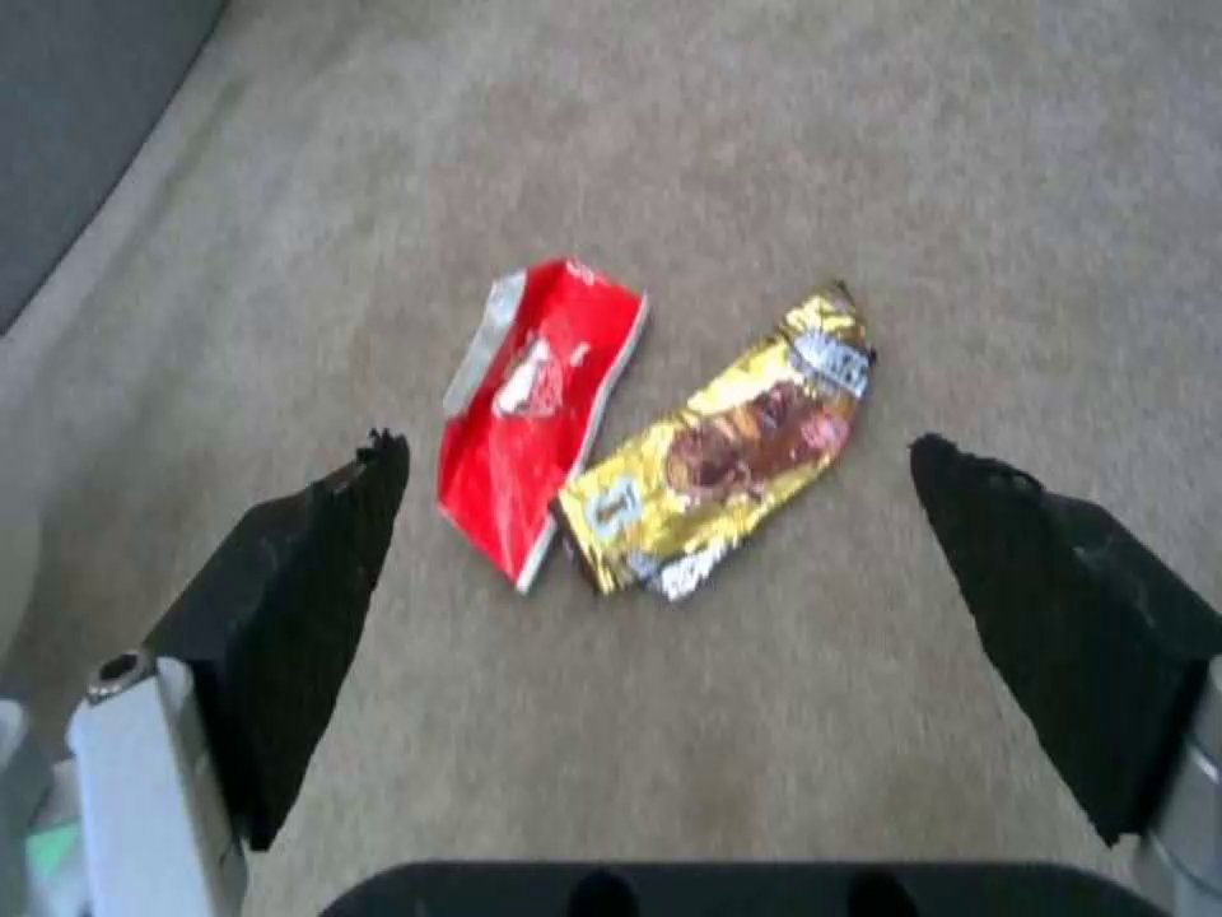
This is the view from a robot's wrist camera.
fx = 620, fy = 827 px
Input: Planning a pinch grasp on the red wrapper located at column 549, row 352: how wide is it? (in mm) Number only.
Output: 86
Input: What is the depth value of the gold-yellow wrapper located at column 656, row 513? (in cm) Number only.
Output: 33.8
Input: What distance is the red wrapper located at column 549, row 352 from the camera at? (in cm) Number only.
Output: 37.8
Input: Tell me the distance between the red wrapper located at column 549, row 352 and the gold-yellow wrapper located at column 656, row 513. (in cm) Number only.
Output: 10.3
